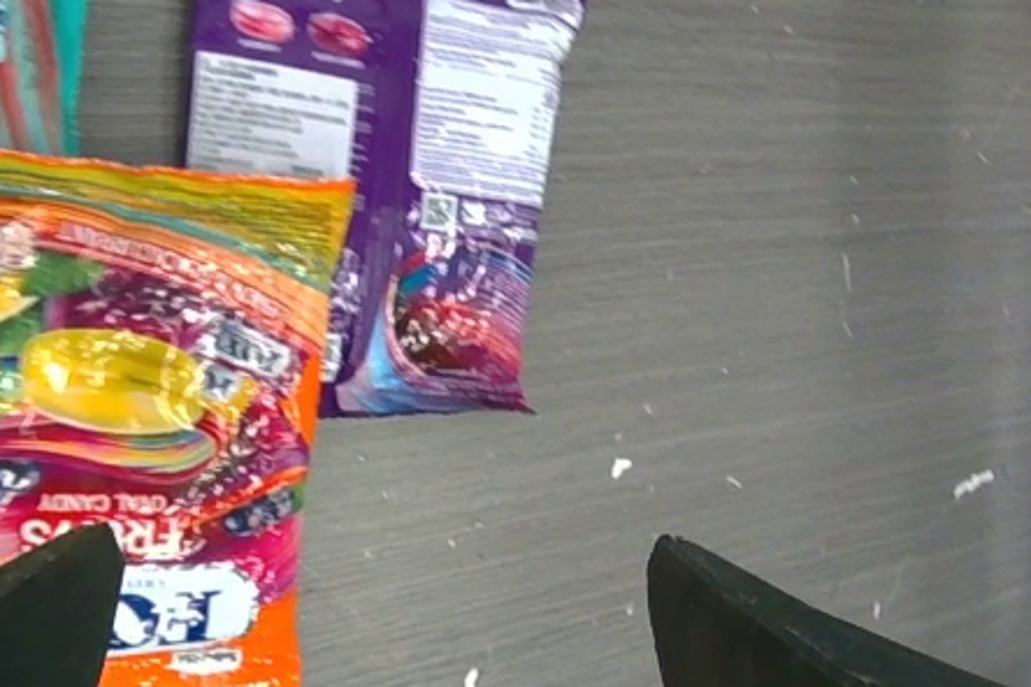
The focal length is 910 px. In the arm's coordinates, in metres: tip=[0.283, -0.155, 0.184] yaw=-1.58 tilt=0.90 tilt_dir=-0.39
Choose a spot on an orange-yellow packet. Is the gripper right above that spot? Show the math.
Orange-yellow packet: pixel (96, 342)
Spot straight below the gripper: (186, 470)
Offset right in the image ~ -0.026 m
Offset up in the image ~ 0.039 m
Image right, in the arm's axes = (cos(yaw), sin(yaw)) = (cos(-1.58), sin(-1.58)) = (-0.009, -1.000)
Image up, in the arm's axes = (-sin(yaw), cos(yaw)) = (1.000, -0.009)
Move = offset right * image right + offset up * image up = -0.026 * (-0.009, -1.000) + 0.039 * (1.000, -0.009) = (0.039, 0.026) m
Goal = tip + move = (0.283, -0.155) + (0.039, 0.026) = (0.322, -0.129) m
Distance to move = sqrt(0.039**2 + 0.026**2) = 0.047 m
Lined up (within 0.02 m)? 0.047 >= 0.02, so no
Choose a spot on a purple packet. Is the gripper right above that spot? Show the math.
Purple packet: pixel (384, 52)
Spot straight below the gripper: (186, 470)
Offset right in the image ~ 0.063 m
Offset up in the image ~ 0.134 m
Image right, in the arm's axes = (cos(yaw), sin(yaw)) = (cos(-1.58), sin(-1.58)) = (-0.009, -1.000)
Image up, in the arm's axes = (-sin(yaw), cos(yaw)) = (1.000, -0.009)
Move = offset right * image right + offset up * image up = 0.063 * (-0.009, -1.000) + 0.134 * (1.000, -0.009) = (0.133, -0.064) m
Goal = tip + move = (0.283, -0.155) + (0.133, -0.064) = (0.416, -0.219) m
Distance to move = sqrt(0.133**2 + (-0.064)**2) = 0.148 m
Lined up (within 0.02 m)? 0.148 >= 0.02, so no
